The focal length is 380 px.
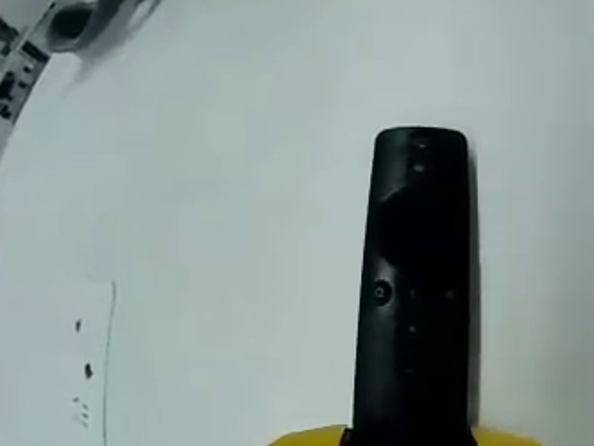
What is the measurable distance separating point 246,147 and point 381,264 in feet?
0.389

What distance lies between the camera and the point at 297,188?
184 millimetres

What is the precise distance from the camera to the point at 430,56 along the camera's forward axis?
0.176 metres

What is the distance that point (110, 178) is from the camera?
28.0cm

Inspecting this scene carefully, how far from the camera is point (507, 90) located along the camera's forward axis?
14.9cm

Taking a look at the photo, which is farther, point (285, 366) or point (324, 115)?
point (324, 115)

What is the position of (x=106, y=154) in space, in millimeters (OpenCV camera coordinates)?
(-170, -57, 297)

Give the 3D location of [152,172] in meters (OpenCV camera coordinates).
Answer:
(-0.102, -0.034, 0.250)

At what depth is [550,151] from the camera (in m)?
0.131

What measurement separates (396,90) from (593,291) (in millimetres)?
132

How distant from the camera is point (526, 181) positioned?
0.132 meters

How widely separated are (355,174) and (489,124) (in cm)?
6.5

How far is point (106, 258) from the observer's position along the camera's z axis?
25.1 centimetres

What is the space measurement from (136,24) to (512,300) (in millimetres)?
491

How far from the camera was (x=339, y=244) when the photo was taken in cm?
16.4

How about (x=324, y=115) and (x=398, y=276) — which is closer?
(x=398, y=276)

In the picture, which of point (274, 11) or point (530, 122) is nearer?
point (530, 122)
